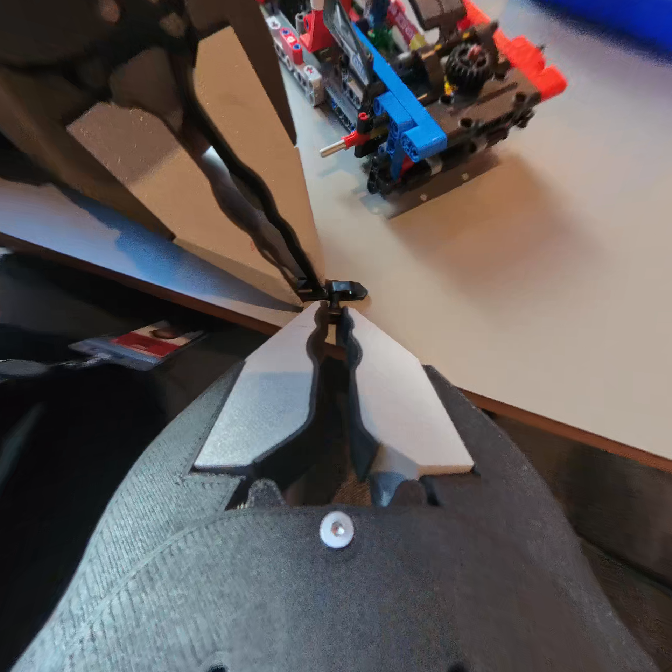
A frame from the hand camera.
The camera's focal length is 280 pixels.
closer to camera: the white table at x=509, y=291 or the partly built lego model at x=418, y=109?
the partly built lego model

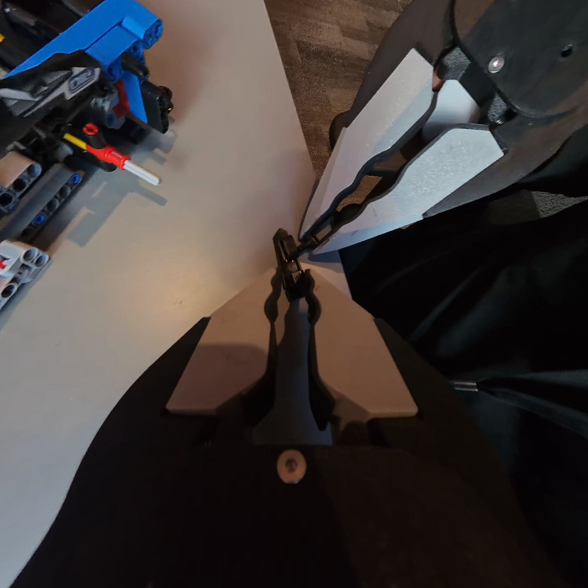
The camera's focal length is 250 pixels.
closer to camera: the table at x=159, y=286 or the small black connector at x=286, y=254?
the table

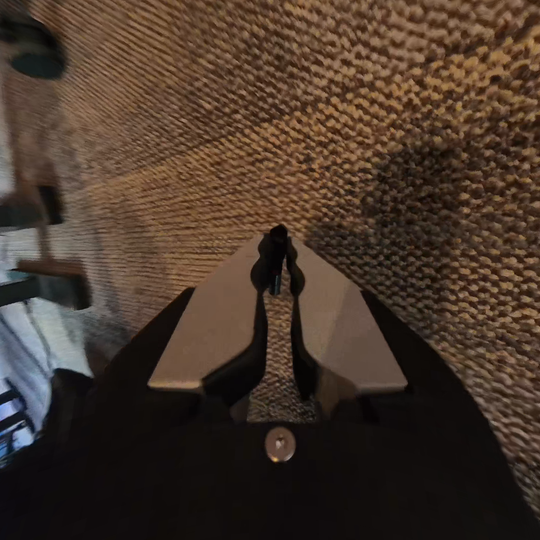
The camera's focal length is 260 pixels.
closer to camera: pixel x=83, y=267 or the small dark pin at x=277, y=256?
the small dark pin at x=277, y=256

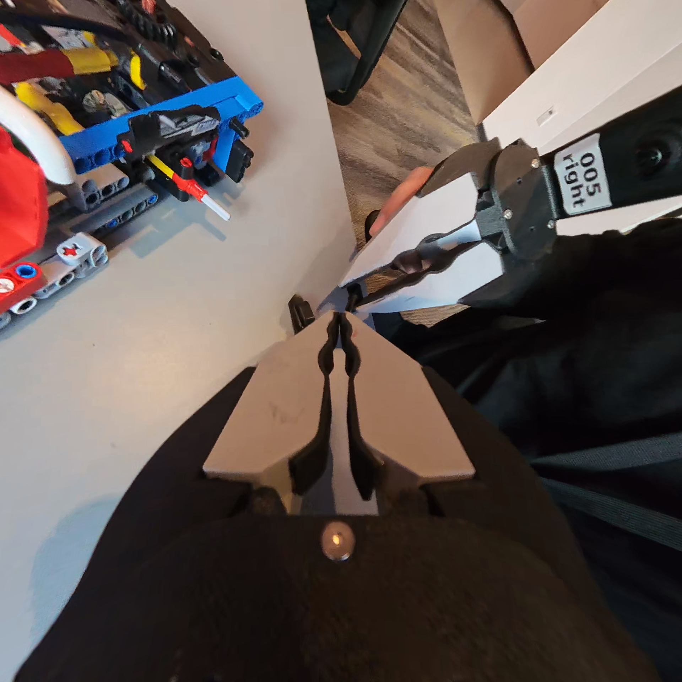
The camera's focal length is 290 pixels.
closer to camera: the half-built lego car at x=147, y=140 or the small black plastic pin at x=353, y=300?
the half-built lego car

